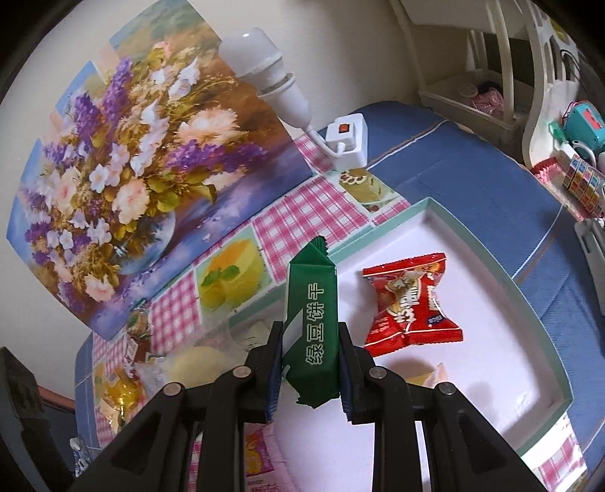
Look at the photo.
Q: Compare the depth of the point at column 259, row 446 and the point at column 210, row 212; which is closer to the camera? Use a full sentence.
A: Between the point at column 259, row 446 and the point at column 210, row 212, the one more in the foreground is the point at column 259, row 446.
Q: How far does the camera sit from the point at column 450, row 97 in centimeters? No need to be exact. Use a full sentence.
A: The point at column 450, row 97 sits 32 centimeters from the camera.
Q: Depth-wise, which is further back, the point at column 405, row 223 or the point at column 405, row 304? Use a full sentence.
A: Given the point at column 405, row 223 and the point at column 405, row 304, the farther one from the lens is the point at column 405, row 223.
Q: I'd like the distance from the camera to the point at column 488, row 196. In centimeters, please. No need to be exact. Use a full sentence.
A: From the lens, the point at column 488, row 196 is about 19 centimeters away.
Q: Where along the depth axis is the point at column 392, row 207, counting from the camera in centimeters? No need to be exact. Use a full sentence.
A: From the viewpoint of this photo, the point at column 392, row 207 is 24 centimeters away.
Q: How far do you reckon the point at column 405, row 304 is from the point at column 392, row 207 in centimeters? No need to be exact. Use a full sentence.
A: The distance separating the point at column 405, row 304 and the point at column 392, row 207 is roughly 14 centimeters.
Q: Please determine how far apart the point at column 488, row 196 and the point at column 450, row 97 are. In centimeters, please. No need to be exact. Use a full sentence.
A: The point at column 488, row 196 and the point at column 450, row 97 sit about 33 centimeters from each other.
